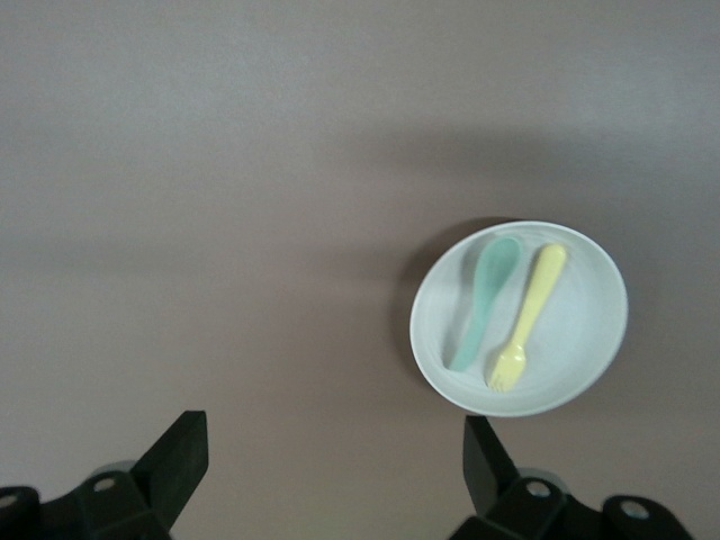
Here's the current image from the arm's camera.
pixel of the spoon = [484, 302]
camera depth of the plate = 430 mm
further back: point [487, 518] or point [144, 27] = point [144, 27]
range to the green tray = can't see any green tray
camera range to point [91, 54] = 350 mm
